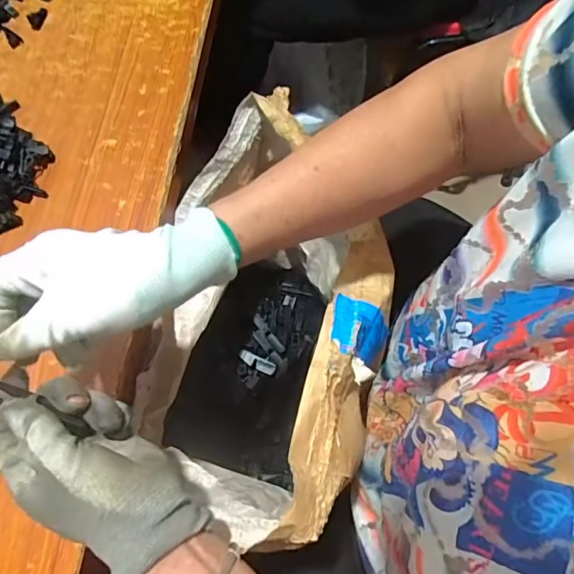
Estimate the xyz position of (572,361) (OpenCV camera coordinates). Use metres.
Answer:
(0.121, 0.032, 0.202)

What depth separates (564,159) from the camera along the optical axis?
0.227 metres

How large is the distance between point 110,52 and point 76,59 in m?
0.039

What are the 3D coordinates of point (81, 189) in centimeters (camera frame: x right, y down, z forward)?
(-20.7, -9.8, 47.9)

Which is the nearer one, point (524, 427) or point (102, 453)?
point (524, 427)

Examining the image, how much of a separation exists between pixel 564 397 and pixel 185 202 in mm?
388

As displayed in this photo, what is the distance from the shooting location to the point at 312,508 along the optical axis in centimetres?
31.2

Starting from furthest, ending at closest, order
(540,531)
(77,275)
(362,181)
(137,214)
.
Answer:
(137,214), (362,181), (77,275), (540,531)

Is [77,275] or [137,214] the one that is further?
[137,214]

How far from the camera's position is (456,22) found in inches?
29.90

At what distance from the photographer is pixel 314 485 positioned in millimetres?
321

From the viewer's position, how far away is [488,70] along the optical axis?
0.937 feet

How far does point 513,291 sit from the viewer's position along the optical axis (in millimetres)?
252

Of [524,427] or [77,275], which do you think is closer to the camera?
[524,427]

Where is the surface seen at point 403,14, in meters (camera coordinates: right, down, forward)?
(0.190, -0.444, 0.777)

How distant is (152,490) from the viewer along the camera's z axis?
29.0cm

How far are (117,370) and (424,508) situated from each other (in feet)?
0.894

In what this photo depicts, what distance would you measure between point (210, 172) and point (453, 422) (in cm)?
33.5

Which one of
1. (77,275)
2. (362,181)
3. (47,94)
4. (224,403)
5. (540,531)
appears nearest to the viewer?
(540,531)

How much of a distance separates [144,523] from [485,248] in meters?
0.256

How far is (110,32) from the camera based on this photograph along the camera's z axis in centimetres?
56.0

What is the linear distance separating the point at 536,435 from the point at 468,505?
2.00 inches

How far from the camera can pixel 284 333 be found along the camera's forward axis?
664mm
